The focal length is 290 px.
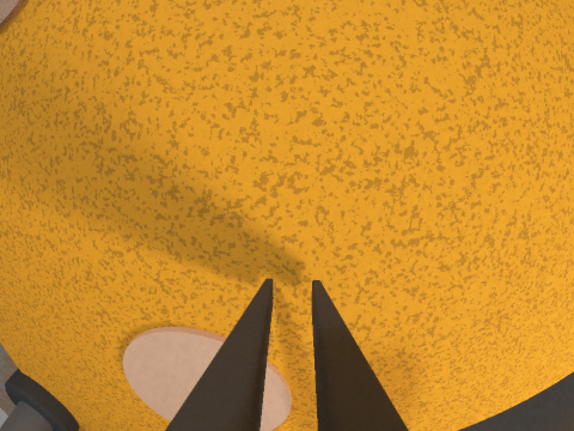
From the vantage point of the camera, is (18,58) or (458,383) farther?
(458,383)

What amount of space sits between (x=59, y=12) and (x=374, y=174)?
0.158 metres

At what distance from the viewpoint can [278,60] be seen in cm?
9.0

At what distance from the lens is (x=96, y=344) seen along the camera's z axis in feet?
0.458

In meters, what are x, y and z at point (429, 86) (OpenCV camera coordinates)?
(0.051, -0.046, 0.090)

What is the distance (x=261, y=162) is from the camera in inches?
4.02

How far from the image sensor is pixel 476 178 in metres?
0.099

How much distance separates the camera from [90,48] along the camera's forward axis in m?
0.089

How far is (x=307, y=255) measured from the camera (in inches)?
4.44

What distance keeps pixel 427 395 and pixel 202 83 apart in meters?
0.200

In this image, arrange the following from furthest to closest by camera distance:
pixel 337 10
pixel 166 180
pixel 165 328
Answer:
1. pixel 165 328
2. pixel 166 180
3. pixel 337 10

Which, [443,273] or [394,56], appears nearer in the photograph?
[394,56]

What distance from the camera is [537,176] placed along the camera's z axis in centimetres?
9.7

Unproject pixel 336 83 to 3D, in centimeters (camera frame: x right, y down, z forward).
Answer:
(1.7, -4.5, 9.2)

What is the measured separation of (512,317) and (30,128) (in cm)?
26.9

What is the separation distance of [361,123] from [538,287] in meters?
0.134

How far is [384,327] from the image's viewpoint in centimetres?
12.3
